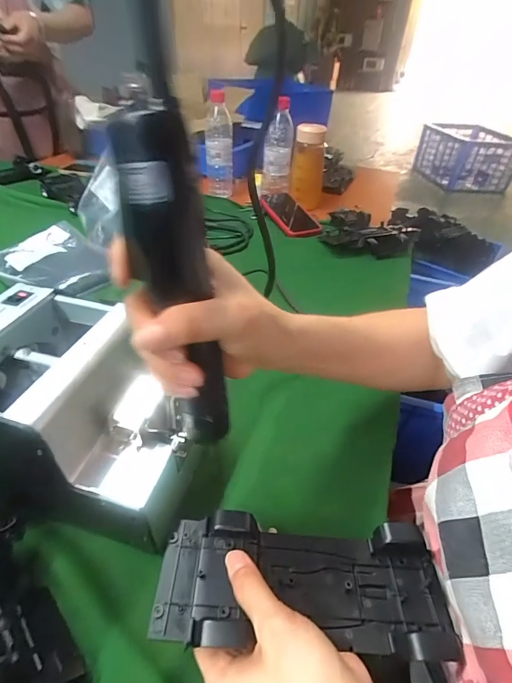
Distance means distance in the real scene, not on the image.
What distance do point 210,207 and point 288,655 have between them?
2.652 feet

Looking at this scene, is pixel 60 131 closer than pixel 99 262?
No

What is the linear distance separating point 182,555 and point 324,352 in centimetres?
17.7

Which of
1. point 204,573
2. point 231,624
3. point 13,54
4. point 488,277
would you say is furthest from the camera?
point 13,54

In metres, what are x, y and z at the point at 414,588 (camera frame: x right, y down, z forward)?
(0.112, 0.174, 0.255)

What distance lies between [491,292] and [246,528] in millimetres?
276

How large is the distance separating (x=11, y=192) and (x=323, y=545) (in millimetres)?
1012

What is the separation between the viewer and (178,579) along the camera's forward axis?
24.0 cm

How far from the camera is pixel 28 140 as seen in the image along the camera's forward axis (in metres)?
1.130

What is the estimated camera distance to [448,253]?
5.808 feet

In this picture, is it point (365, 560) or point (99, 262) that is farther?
point (99, 262)

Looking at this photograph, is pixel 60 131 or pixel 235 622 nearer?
pixel 235 622

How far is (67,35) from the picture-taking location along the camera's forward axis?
3.391 ft

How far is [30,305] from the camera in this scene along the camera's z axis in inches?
11.56

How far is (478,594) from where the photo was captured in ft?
0.645

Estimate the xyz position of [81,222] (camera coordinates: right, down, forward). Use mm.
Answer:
(-367, -250, 763)

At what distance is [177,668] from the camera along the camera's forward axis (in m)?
0.235

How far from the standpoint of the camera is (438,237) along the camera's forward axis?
179.5 cm

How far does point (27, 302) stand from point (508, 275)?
1.291ft

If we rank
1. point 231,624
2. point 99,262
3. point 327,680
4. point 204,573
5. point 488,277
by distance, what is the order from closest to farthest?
point 327,680 < point 231,624 < point 204,573 < point 488,277 < point 99,262

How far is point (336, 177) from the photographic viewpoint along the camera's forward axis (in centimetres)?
100.7

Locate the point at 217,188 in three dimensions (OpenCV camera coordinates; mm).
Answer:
(-102, -404, 960)

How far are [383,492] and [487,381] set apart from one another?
0.505 feet
